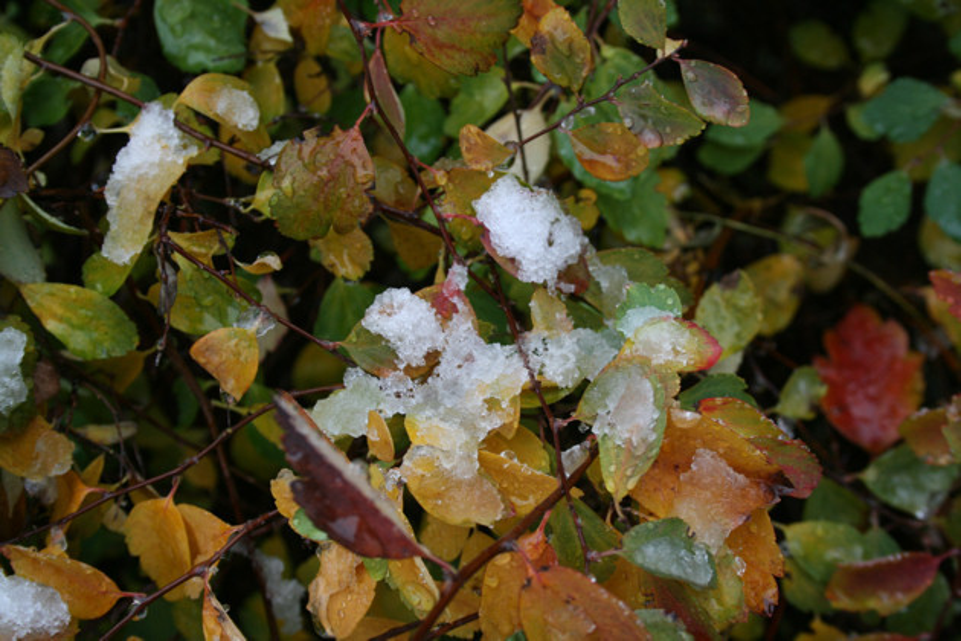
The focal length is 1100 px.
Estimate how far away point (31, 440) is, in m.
0.23
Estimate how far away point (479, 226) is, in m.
0.23
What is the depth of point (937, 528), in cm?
31.2
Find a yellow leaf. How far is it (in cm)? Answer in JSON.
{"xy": [159, 542], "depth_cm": 23.8}
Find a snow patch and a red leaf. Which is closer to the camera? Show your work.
Snow patch: pixel (530, 229), depth ≈ 22.8 cm
Red leaf: pixel (339, 492), depth ≈ 17.9 cm
Compare the depths: 17.9 < 22.8
Answer: red leaf
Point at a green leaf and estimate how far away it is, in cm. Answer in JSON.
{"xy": [81, 319], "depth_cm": 23.8}
